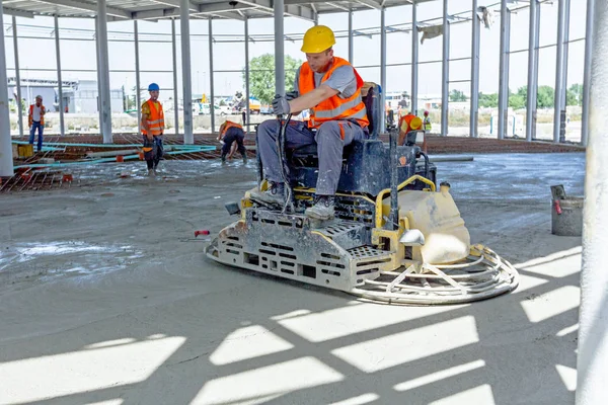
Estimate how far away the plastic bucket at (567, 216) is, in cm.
576.6
